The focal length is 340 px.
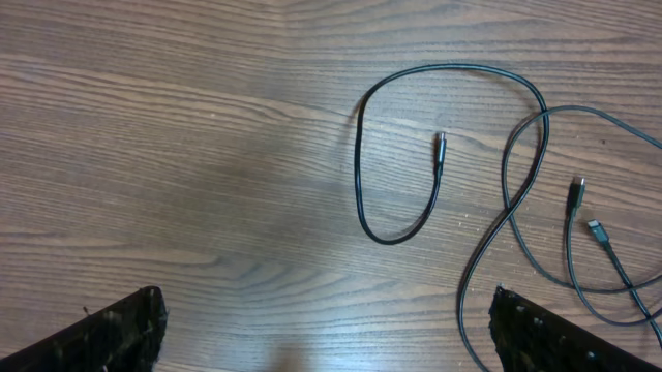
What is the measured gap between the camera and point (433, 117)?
0.334m

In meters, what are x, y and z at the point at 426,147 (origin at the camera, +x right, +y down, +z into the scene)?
(0.094, -0.039, 0.336)

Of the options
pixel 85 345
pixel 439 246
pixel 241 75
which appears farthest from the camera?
pixel 439 246

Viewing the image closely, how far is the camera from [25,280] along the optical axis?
0.335 metres

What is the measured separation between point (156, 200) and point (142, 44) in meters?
0.150

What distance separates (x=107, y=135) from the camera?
32.4 cm

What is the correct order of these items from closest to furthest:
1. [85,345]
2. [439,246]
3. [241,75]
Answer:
1. [85,345]
2. [241,75]
3. [439,246]

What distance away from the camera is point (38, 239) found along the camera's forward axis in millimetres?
332

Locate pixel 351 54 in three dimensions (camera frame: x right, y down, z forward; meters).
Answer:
(0.018, -0.128, 0.325)

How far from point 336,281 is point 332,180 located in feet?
0.343

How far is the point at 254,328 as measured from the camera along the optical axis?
0.347m

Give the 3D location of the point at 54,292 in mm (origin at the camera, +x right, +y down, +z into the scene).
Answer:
(-282, 108, 337)

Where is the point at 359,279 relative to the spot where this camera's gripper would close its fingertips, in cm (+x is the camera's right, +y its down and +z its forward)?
(2.9, 6.2, 25.1)

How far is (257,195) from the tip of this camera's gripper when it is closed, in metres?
0.252

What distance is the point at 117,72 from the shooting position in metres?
0.319

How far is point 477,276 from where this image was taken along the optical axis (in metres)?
0.351

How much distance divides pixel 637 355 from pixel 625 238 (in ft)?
0.442

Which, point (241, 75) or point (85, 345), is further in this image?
point (241, 75)

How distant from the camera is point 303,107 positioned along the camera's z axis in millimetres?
328

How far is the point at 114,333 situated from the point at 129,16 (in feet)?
1.117

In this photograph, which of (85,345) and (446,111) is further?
(446,111)

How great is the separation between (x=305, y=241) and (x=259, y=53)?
189 millimetres

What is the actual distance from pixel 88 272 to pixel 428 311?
1.152 ft

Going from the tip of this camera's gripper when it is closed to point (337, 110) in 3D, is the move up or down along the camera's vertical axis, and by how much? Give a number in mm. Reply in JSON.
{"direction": "up", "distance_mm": 108}

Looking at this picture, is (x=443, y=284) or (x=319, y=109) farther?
(x=443, y=284)

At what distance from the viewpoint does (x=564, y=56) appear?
0.333m

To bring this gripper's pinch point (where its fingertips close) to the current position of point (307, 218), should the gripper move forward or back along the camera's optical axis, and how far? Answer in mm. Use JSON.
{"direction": "forward", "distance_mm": 243}
